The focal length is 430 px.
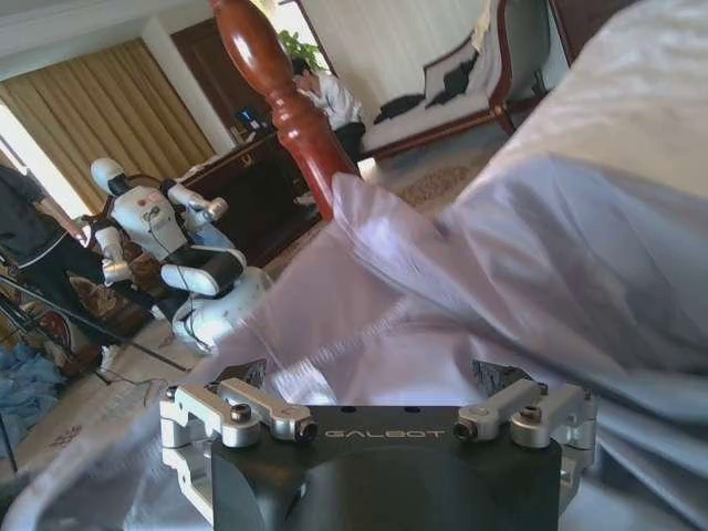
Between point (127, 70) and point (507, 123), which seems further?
point (127, 70)

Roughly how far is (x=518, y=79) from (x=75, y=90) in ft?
14.175

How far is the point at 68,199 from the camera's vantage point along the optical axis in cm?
440.6

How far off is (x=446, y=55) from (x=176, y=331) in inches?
116.77

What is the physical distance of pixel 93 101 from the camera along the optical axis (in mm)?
4562

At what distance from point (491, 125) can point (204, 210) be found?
93.37 inches

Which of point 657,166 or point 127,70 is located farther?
point 127,70

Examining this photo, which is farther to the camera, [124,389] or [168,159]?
[168,159]

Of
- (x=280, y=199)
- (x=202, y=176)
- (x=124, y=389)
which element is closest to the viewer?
(x=124, y=389)

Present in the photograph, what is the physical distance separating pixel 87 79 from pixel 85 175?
1016 mm

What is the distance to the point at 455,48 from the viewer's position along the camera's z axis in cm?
349.3

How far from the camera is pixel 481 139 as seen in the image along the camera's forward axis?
3296 millimetres

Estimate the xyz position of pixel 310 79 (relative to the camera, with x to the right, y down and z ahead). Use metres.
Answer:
(-0.318, -1.582, 3.606)

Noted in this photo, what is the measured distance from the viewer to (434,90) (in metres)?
3.634

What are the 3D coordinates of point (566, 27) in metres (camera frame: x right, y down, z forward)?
(1.310, -1.447, 2.569)

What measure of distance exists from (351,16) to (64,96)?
119.02 inches

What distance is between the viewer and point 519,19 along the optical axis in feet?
8.470

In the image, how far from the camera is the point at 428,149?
387.5 cm

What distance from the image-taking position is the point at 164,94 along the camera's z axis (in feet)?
16.297

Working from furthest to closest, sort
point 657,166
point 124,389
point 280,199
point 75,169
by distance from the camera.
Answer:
point 75,169 → point 280,199 → point 124,389 → point 657,166

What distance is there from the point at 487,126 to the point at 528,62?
74.6cm

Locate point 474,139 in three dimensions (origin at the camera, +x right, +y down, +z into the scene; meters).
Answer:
(0.990, -1.012, 3.403)

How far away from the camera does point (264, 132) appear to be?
133.65 inches
